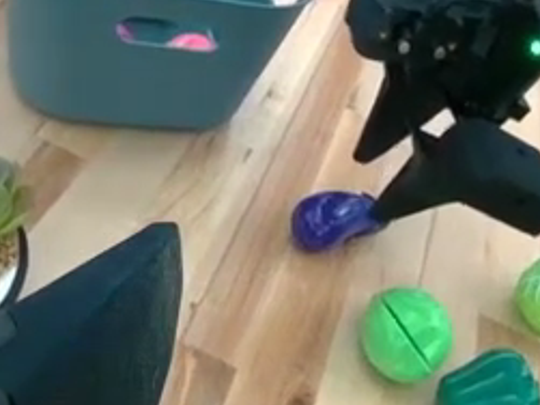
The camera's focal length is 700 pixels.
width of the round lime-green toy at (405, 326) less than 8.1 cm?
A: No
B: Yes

B

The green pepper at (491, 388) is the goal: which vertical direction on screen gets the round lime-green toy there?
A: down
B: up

A

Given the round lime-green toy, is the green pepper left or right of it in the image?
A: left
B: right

B

